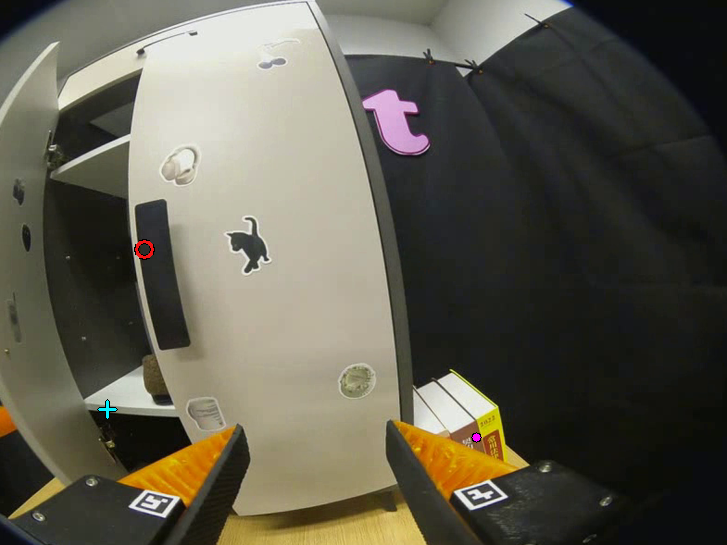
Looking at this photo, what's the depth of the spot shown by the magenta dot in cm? 32.7 centimeters
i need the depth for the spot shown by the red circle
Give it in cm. 19.2 centimeters
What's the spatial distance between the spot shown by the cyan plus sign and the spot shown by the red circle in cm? 36.0 centimeters
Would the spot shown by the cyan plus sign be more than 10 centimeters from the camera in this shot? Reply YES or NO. YES
